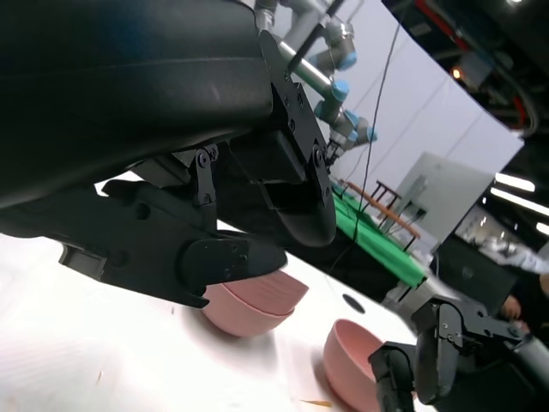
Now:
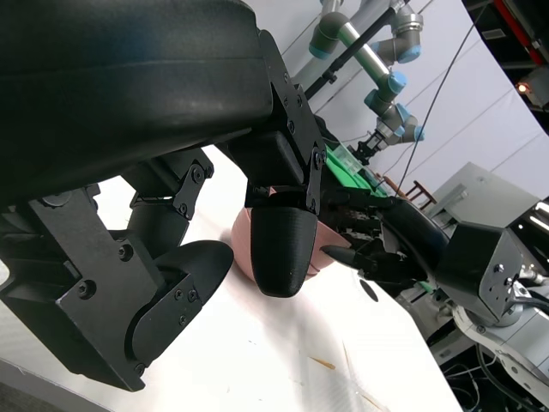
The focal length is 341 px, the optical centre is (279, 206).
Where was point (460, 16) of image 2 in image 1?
[385, 19]
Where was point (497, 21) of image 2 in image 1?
[421, 17]
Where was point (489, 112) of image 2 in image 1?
[431, 102]
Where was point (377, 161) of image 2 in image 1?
[337, 168]
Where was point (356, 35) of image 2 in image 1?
[292, 52]
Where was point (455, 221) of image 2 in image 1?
[423, 212]
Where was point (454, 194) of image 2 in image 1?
[416, 186]
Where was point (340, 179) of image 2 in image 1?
hidden
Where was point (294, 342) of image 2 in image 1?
[285, 387]
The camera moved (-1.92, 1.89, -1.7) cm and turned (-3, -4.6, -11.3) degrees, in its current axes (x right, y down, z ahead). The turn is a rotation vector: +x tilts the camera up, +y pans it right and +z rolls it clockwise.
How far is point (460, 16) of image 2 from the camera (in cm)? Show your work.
In image 1: (385, 19)
Lens distortion: small
Without the rotation = (385, 19) rotated by (3, 4.6, 11.3) degrees = (459, 17)
Parallax in x = 459 − 460 = -1 px, too small to triangulate
Estimated depth ≈ 202.4 cm
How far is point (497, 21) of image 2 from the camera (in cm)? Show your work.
In image 1: (421, 17)
Lens distortion: small
Without the rotation = (421, 17) rotated by (3, 4.6, 11.3) degrees = (498, 21)
Parallax in x = 498 − 497 = 1 px, too small to triangulate
Estimated depth ≈ 370.6 cm
